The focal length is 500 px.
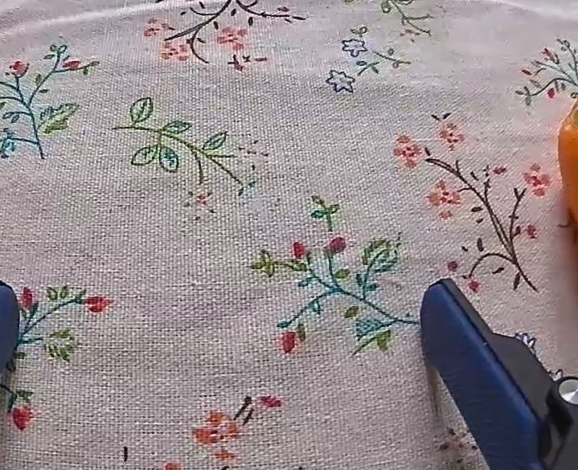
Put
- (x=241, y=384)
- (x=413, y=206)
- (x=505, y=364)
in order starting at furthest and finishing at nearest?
(x=413, y=206) > (x=241, y=384) > (x=505, y=364)

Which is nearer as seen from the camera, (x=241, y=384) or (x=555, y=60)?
(x=241, y=384)

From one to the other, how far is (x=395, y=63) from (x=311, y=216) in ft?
0.219

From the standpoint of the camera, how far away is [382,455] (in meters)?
0.107

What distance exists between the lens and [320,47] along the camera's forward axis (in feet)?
0.517

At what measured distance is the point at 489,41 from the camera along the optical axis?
0.169 meters

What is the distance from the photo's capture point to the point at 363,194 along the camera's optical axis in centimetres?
13.6

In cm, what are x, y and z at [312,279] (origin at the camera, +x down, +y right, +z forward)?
(1.1, 0.6, 12.4)

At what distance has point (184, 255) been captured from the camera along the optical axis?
12.2 centimetres

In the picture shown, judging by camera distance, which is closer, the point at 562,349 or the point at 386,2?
the point at 562,349

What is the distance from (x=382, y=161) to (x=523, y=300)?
57 mm

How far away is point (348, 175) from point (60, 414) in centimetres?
9.7

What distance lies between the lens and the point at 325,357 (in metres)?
0.116

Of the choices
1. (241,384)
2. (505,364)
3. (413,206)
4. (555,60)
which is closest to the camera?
(505,364)

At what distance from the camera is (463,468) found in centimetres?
10.6

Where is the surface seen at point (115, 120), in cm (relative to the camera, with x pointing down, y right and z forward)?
(-3.3, -5.1, 13.7)

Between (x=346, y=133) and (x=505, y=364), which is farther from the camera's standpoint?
(x=346, y=133)

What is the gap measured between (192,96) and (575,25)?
172 millimetres

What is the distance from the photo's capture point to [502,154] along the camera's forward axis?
0.147m

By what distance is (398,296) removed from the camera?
12.4cm

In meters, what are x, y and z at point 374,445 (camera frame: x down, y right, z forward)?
(0.050, 0.021, 0.108)

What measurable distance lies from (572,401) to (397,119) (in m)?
0.100
